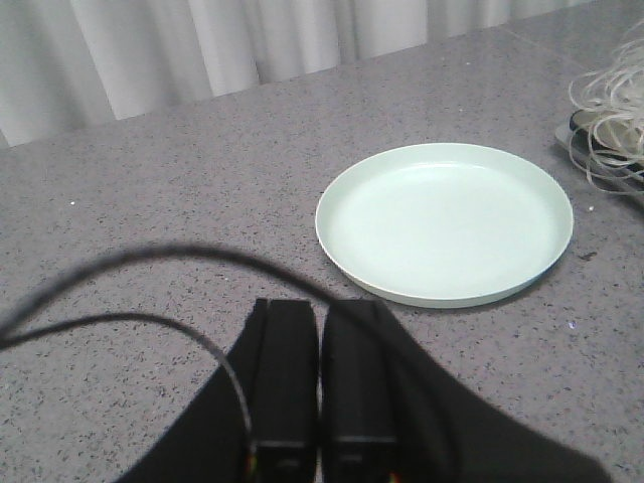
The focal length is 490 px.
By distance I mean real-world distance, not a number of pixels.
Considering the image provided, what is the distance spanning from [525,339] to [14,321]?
354 millimetres

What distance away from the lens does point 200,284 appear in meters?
0.37

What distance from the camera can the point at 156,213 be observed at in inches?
17.75

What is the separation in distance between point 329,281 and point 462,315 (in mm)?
93

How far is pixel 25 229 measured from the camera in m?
0.46

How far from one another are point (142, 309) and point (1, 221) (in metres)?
0.22

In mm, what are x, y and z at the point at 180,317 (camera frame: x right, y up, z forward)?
(-99, -69, 346)

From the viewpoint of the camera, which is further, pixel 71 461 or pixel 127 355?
pixel 127 355

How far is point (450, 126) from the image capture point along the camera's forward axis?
0.50 metres

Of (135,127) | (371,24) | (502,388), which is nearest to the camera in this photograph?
(502,388)

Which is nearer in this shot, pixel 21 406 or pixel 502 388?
pixel 502 388

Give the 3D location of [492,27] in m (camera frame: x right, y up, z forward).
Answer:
(0.236, 0.267, 0.693)

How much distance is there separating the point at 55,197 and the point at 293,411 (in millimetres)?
498

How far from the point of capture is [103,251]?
1.374 feet

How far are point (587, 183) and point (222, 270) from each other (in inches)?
11.55

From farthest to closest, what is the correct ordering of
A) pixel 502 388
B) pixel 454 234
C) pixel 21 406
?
pixel 454 234 → pixel 21 406 → pixel 502 388

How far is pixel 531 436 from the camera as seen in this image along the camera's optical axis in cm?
6.7

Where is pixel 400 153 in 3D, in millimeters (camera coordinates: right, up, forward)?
(69, 58, 437)

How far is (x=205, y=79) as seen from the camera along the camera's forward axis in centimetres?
64.3

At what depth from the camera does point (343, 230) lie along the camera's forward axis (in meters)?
0.39

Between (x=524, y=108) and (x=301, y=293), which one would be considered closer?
(x=301, y=293)

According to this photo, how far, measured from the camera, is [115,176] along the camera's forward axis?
0.52 metres

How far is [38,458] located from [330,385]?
269 millimetres
